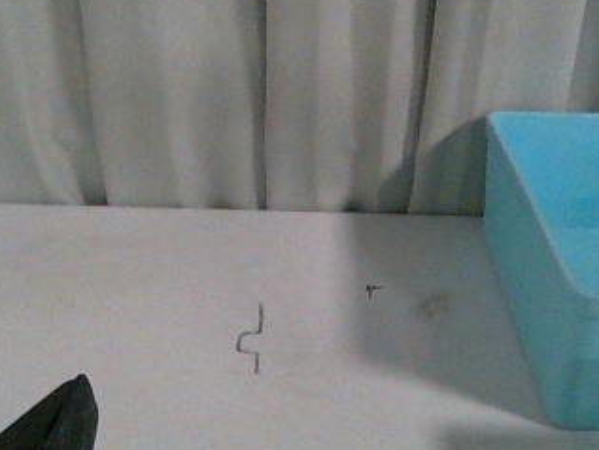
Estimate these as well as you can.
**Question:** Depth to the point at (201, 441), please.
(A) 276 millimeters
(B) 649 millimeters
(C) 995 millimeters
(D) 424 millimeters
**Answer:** D

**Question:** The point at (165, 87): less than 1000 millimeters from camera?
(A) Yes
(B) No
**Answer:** A

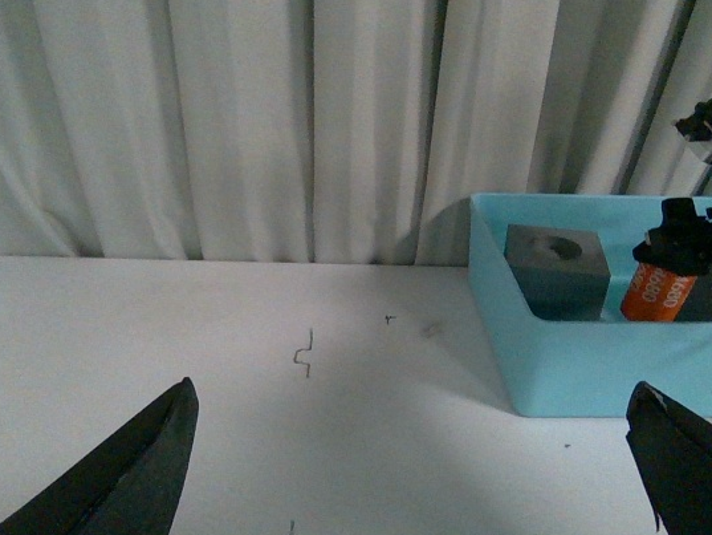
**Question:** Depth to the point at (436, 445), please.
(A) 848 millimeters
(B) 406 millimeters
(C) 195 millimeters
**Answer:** B

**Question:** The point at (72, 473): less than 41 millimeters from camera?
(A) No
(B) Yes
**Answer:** A

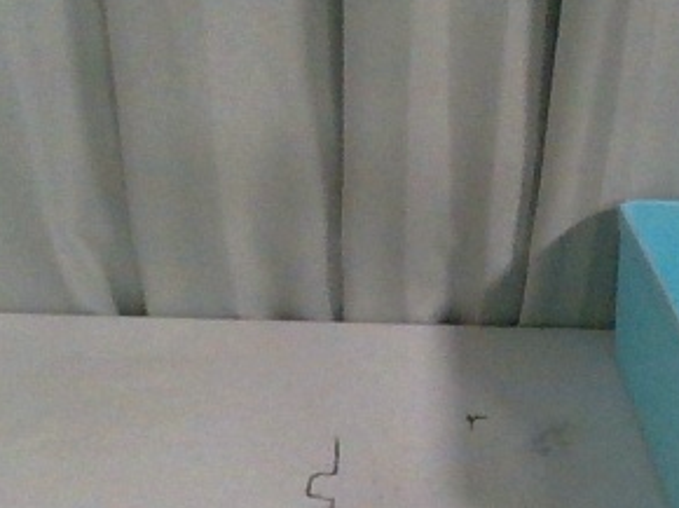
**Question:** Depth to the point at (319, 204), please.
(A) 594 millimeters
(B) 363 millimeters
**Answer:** A

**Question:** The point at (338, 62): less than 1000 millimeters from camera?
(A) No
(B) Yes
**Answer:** B

